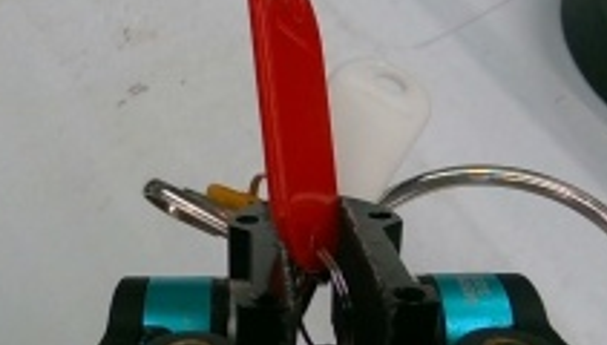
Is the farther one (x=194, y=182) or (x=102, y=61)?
(x=102, y=61)

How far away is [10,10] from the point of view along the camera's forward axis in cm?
30.9

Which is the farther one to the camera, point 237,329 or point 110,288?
point 110,288

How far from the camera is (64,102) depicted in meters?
0.28

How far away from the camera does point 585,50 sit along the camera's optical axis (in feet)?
0.95

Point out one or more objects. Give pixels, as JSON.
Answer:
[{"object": "red tag", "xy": [294, 102]}]

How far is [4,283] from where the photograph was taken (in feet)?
0.79

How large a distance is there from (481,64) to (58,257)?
8.06 inches

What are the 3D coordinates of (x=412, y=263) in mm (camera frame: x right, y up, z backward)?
(42, -36, -250)

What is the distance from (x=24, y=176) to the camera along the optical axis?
10.43 inches

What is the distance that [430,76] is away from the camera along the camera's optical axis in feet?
0.96

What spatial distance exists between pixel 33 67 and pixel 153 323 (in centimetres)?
24.6

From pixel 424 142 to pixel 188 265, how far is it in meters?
0.11

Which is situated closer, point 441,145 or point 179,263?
point 179,263

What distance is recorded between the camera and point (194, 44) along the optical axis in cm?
30.0

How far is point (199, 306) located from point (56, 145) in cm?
21.3

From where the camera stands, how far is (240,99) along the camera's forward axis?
11.25 inches

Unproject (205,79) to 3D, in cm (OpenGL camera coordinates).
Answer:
(-4.6, 4.3, -29.0)
